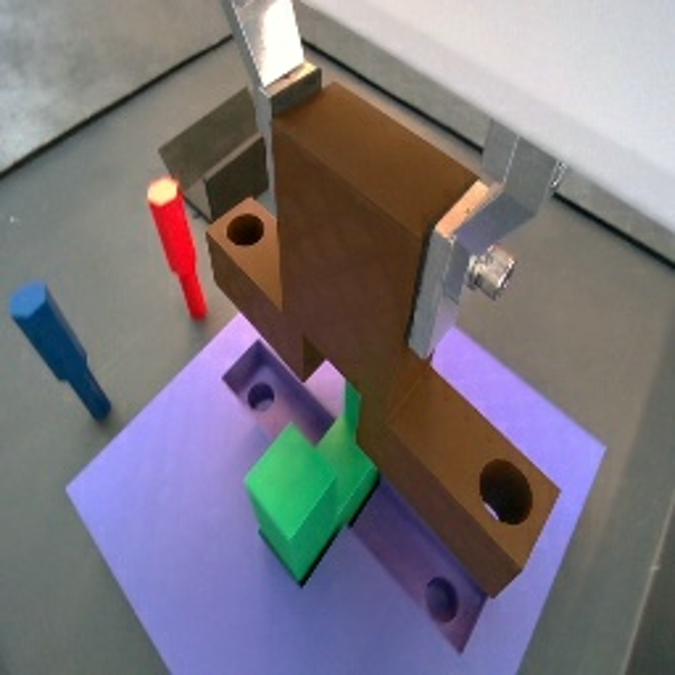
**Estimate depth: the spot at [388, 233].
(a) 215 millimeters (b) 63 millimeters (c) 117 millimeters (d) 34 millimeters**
c

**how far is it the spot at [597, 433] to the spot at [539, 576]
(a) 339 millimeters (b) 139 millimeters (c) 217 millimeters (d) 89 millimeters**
b

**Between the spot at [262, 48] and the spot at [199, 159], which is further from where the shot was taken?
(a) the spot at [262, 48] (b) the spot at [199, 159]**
b

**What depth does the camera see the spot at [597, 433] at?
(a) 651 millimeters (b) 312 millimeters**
b

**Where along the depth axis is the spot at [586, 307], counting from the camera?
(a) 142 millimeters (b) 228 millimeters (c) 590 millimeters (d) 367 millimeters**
d

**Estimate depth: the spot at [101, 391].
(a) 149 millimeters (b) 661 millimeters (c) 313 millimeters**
c

